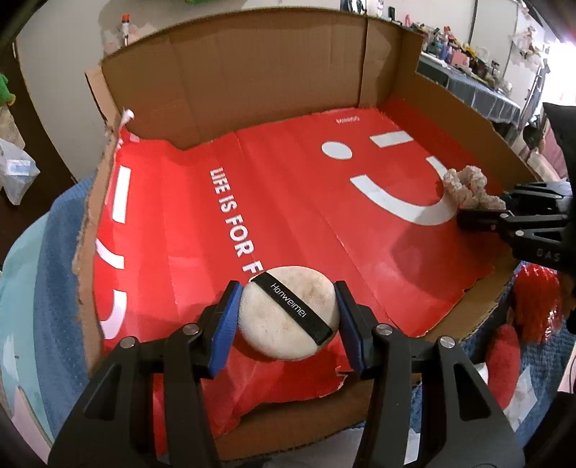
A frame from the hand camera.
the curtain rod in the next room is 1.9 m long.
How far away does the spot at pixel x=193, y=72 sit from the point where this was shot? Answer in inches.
6.1
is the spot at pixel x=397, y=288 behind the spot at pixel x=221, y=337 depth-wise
Yep
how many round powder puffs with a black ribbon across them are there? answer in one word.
one
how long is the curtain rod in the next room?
the curtain rod is 1.9 m long.
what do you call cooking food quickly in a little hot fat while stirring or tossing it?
sautéing or stir-frying
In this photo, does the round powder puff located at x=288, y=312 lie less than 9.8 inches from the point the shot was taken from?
Yep
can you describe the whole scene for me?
an open cardboard box lined with a red plastic bag that has white printing on it sits in the middle of the view. black gripper fingers reach in from the bottom around a round, cream-coloured puff, and another black gripper holds a crumpled pale item at the right. there's blue fabric beside the box and a cluttered area in the background.
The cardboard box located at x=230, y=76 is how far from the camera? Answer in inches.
6.9
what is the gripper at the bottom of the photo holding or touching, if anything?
it's holding a round, cream-coloured puff with a black ribbon across it.
